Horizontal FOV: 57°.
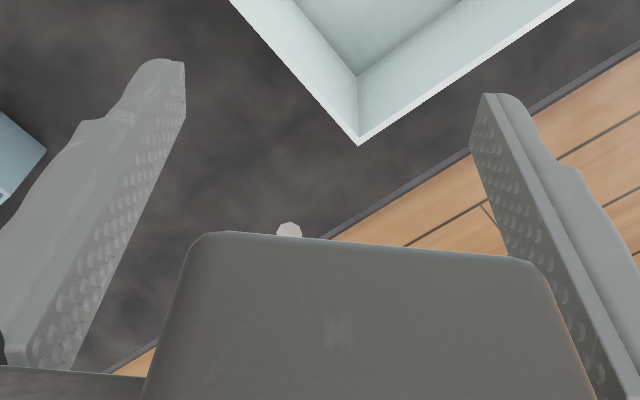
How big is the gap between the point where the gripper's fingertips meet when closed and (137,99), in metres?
0.054

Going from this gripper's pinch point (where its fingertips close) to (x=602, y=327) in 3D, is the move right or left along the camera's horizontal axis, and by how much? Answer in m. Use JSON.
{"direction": "right", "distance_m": 0.041}

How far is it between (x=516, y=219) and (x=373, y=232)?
0.887 feet

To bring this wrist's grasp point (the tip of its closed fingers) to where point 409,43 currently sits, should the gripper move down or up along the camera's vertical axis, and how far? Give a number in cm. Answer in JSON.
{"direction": "up", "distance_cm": 5.3}

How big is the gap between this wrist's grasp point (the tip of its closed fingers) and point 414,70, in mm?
122

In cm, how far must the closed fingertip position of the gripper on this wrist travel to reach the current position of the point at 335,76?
12.7

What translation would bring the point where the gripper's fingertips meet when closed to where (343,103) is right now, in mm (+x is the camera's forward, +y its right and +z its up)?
(109, 8, 18)

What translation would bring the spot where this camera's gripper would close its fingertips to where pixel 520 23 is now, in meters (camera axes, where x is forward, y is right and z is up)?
(0.073, 0.077, 0.044)

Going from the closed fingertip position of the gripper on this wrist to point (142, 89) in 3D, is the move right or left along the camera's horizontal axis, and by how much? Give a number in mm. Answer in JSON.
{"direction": "left", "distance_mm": 46}

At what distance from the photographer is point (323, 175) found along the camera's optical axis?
0.362m

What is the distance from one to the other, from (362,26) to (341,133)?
0.065 metres

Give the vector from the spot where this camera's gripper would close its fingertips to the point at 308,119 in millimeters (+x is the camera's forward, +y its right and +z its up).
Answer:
(174, -10, 19)

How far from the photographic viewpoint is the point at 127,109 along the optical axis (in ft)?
0.437

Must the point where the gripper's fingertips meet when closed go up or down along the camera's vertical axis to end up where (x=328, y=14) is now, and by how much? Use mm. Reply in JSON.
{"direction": "up", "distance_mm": 68}

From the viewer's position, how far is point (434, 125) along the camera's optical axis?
0.340m

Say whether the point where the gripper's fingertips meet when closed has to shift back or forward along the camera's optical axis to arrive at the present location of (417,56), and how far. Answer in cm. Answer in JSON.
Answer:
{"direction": "forward", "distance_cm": 11.9}

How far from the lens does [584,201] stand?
0.121m

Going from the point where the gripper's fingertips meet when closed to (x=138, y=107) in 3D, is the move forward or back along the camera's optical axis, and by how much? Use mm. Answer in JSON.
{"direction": "back", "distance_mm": 32}

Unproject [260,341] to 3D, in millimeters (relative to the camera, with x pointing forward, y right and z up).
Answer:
(41, -4, -10)

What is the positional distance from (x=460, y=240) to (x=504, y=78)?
4.78 inches
